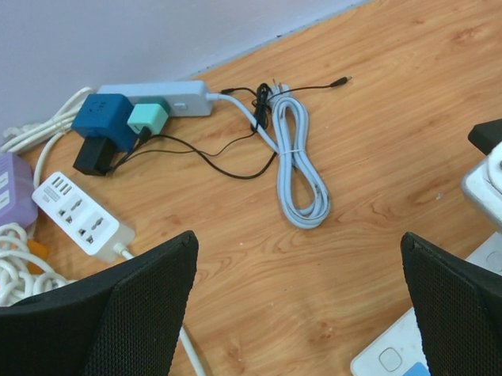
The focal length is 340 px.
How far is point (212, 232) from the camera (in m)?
0.402
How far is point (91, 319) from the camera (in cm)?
7.4
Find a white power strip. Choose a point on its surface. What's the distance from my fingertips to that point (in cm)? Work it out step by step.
Where the fingertips would meet: at (297, 236), depth ~ 14.9 cm
White power strip: at (100, 233), depth ~ 39.6 cm
Forward = object depth - fingertip depth = 39.6 - 14.9 = 24.7 cm
Right of the fingertips ~ -23.1 cm
Down from the fingertips ~ 2.9 cm
Total distance = sqrt(forward**2 + right**2 + down**2) = sqrt(24.7**2 + (-23.1)**2 + 2.9**2) = 33.9 cm
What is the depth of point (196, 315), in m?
0.358
